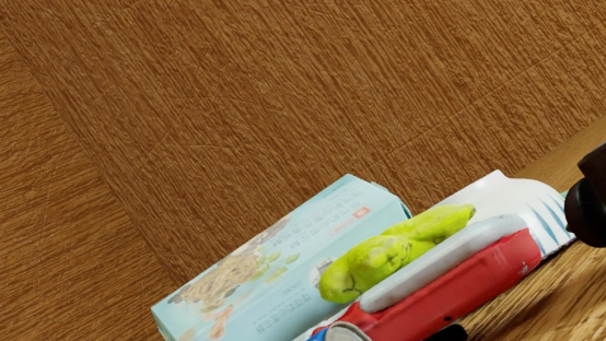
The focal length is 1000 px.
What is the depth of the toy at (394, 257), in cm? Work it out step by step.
Endpoints: (322, 298), (465, 204)
Physical span: about 10.4 cm
Span in the image = sqrt((465 - 322)^2 + (298 - 204)^2) = 171 px
Depth = focal length * physical span / span in the image = 1000 * 10.4 / 171 = 60.8 cm
